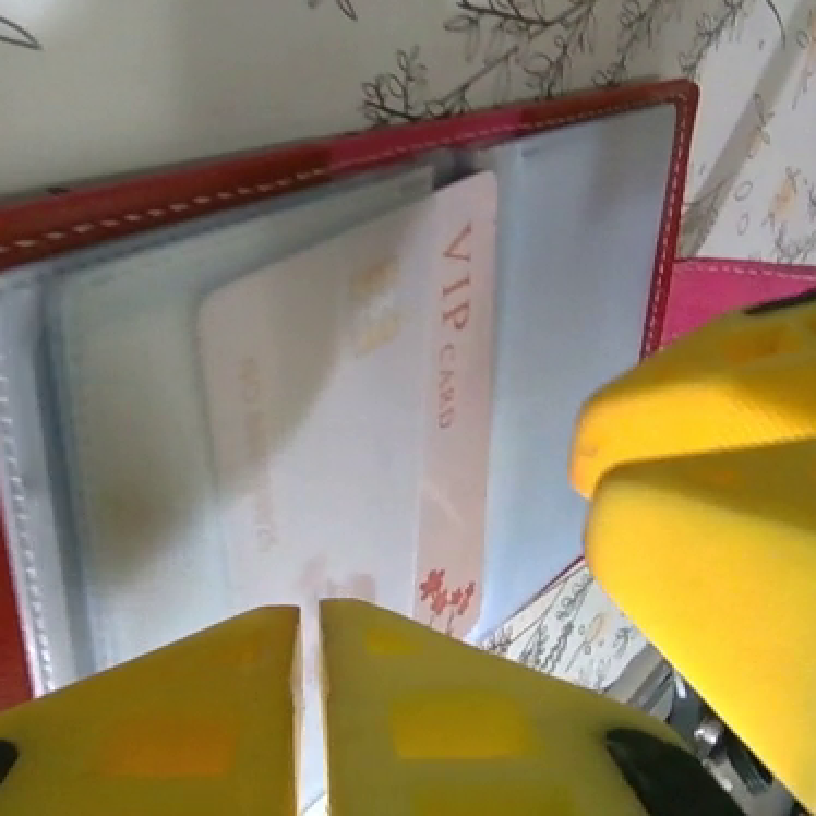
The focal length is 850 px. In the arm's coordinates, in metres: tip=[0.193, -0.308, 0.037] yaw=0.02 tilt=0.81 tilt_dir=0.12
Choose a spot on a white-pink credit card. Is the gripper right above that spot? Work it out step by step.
White-pink credit card: pixel (332, 400)
Where the gripper would land: (216, 580)
Offset right in the picture ≈ 0.020 m
Offset up in the picture ≈ 0.017 m
Picture right, in the arm's axes = (cos(yaw), sin(yaw)) = (cos(0.02), sin(0.02)) = (1.000, 0.020)
Picture up, in the arm's axes = (-sin(yaw), cos(yaw)) = (-0.020, 1.000)
Move = offset right × picture right + offset up × picture up = 0.020 × (1.000, 0.020) + 0.017 × (-0.020, 1.000) = (0.020, 0.017) m
Target = tip + move = (0.193, -0.308) + (0.020, 0.017) = (0.213, -0.291) m
Distance to move = √(0.020² + 0.017²) = 0.026 m
Lined up (within 0.02 m)? 0.026 ≥ 0.02, so no
